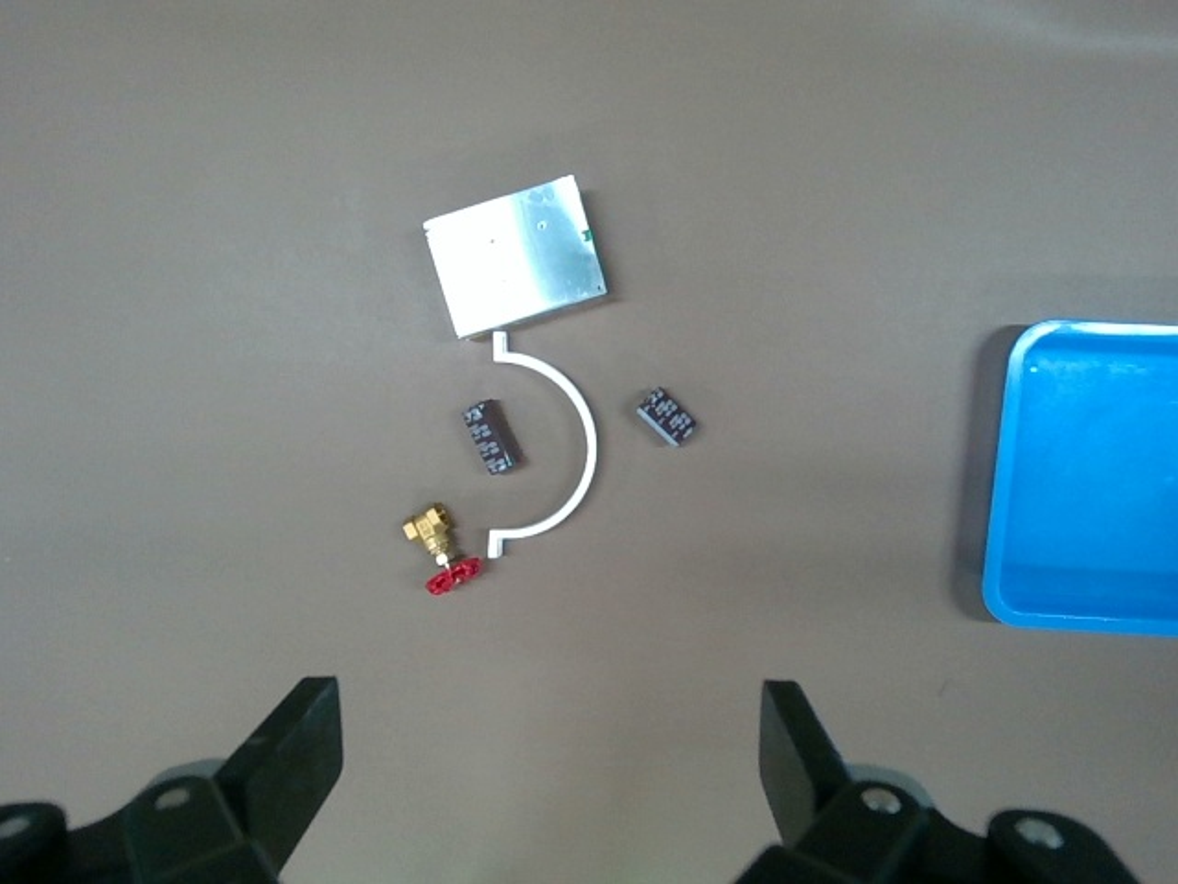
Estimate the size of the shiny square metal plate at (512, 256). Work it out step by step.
Physical span ~ 12.9 cm
Edge pixels: (441, 280), (591, 234)
Span in the image = sqrt((591 - 441)**2 + (280 - 234)**2) = 157 px
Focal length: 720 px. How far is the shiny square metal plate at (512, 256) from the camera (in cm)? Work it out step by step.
Distance from the camera = focal length * physical span / span in the image = 720 * 12.9 / 157 = 59.2 cm
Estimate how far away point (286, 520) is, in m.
0.66
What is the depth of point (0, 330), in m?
0.64
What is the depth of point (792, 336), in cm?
62.1
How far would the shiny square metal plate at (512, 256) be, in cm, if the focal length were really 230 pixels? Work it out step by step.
Distance from the camera = focal length * physical span / span in the image = 230 * 12.9 / 157 = 18.9 cm
